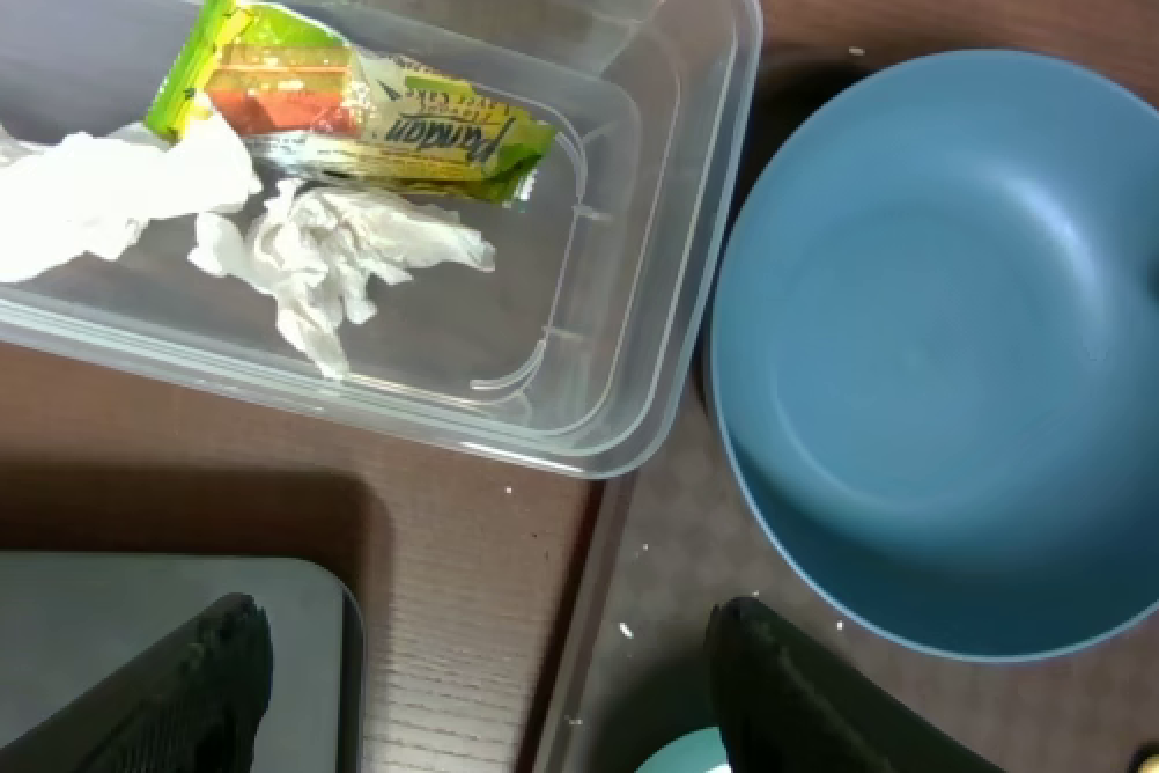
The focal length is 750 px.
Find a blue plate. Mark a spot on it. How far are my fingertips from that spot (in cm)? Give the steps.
Where the fingertips would meet: at (479, 638), depth ~ 9.5 cm
Blue plate: at (968, 334), depth ~ 29.6 cm
Ahead = object depth - fingertip depth = 29.6 - 9.5 = 20.1 cm
Right of the fingertips ~ 19.2 cm
Down from the fingertips ~ -4.8 cm
Distance = sqrt(ahead**2 + right**2 + down**2) = sqrt(20.1**2 + 19.2**2 + (-4.8)**2) = 28.2 cm
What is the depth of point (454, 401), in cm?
27.5
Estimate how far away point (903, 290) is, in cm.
29.4
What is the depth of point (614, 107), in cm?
28.0
